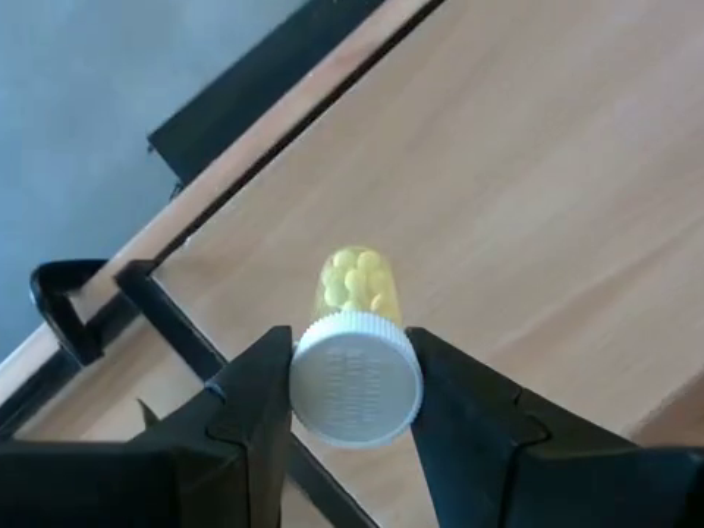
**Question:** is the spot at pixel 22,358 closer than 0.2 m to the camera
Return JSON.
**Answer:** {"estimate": false}

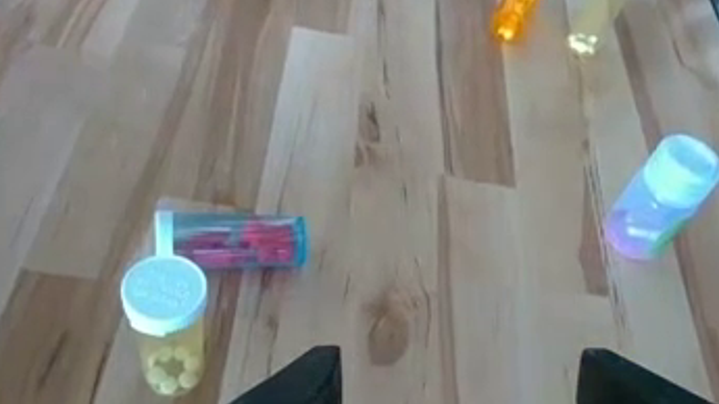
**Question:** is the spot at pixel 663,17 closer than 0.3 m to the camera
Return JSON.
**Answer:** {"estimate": false}

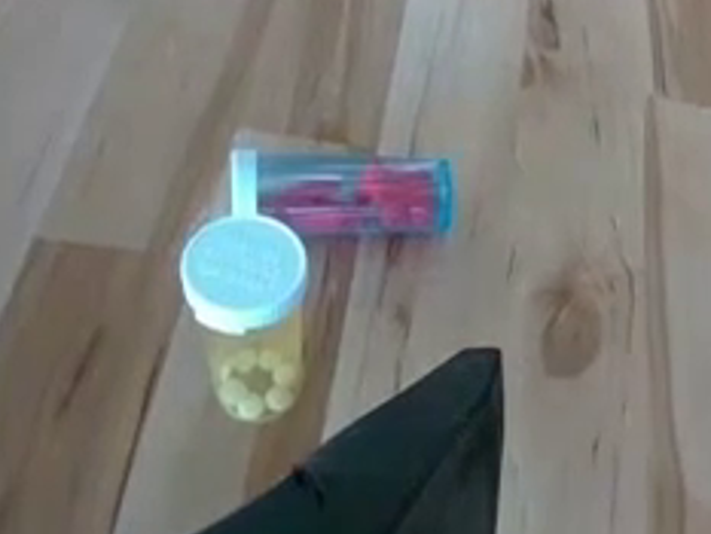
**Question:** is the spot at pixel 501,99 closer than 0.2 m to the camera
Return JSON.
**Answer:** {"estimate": false}

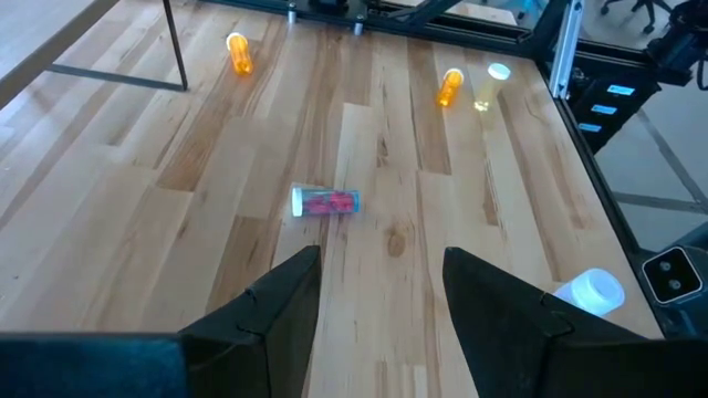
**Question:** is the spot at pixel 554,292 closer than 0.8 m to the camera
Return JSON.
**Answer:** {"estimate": true}

